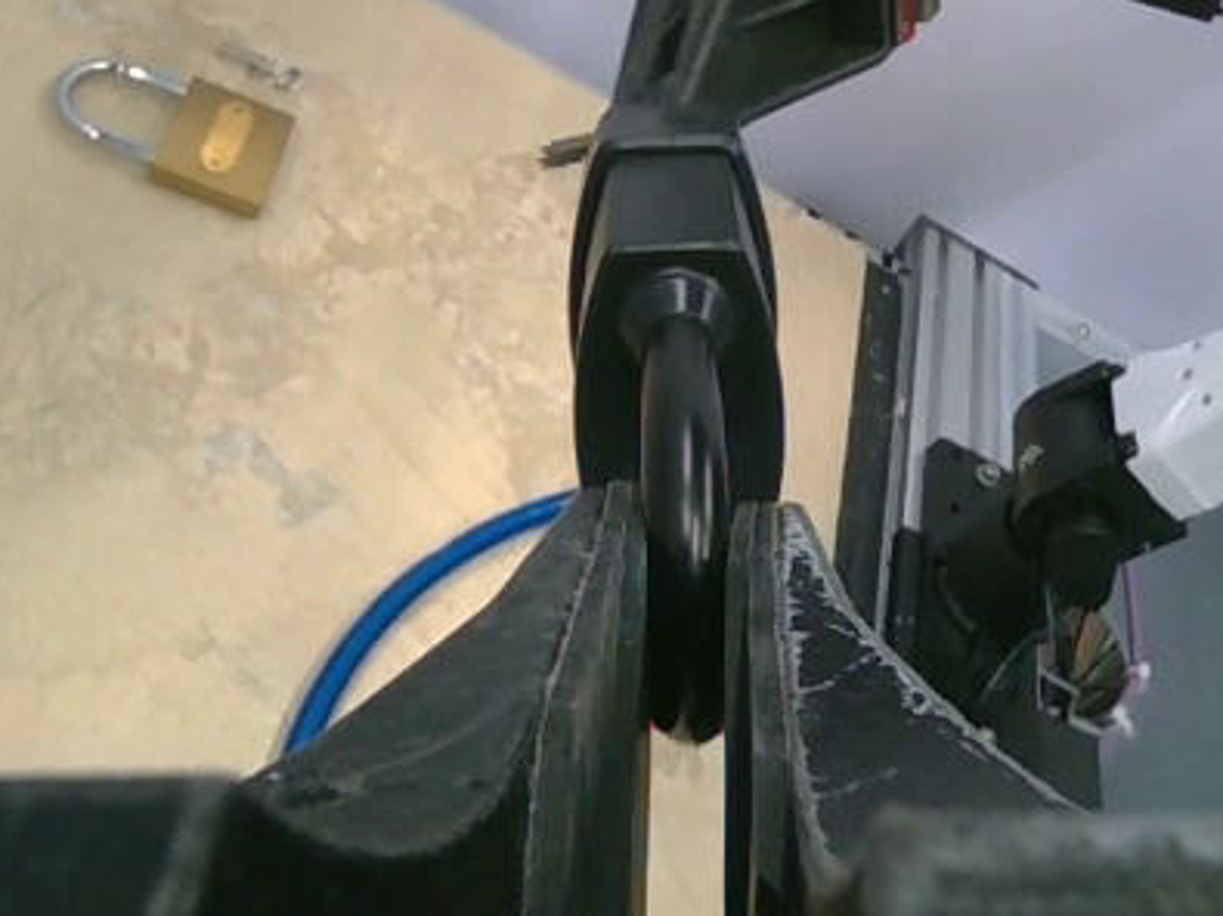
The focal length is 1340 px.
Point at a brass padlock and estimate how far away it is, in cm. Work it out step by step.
Location: (215, 156)
Edges: (56, 83), (276, 168)
Span in pixels = sqrt((276 - 56)^2 + (168 - 83)^2) = 236 px
Actual span ≈ 10.5 cm
Depth = focal length * actual span / span in pixels = 1340 * 10.5 / 236 = 59.6 cm
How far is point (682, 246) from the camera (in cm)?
15.7
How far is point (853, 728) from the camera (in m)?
0.081
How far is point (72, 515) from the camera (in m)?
0.487
